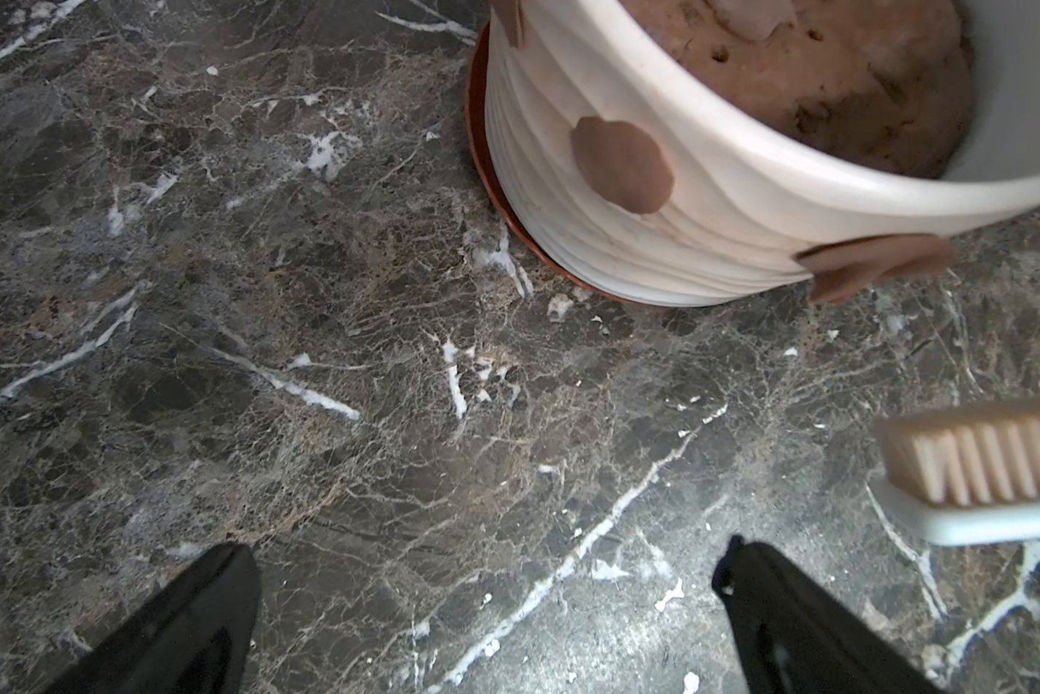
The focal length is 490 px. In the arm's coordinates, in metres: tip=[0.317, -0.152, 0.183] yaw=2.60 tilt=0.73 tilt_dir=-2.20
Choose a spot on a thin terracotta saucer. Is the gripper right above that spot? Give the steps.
Thin terracotta saucer: pixel (474, 111)
Going straight down, the gripper lands at: (465, 475)
Error right in the image ≈ 0.003 m
Error up in the image ≈ 0.184 m
Image right, in the arm's axes = (cos(yaw), sin(yaw)) = (cos(2.60), sin(2.60)) = (-0.857, 0.516)
Image up, in the arm's axes = (-sin(yaw), cos(yaw)) = (-0.516, -0.857)
Move = error right × image right + error up × image up = 0.003 × (-0.857, 0.516) + 0.184 × (-0.516, -0.857) = (-0.098, -0.156) m
Goal = tip + move = (0.317, -0.152) + (-0.098, -0.156) = (0.219, -0.308) m
Length of the move = √((-0.098)² + (-0.156)²) = 0.184 m
Lined up (within 0.02 m)? 0.184 ≥ 0.02, so no
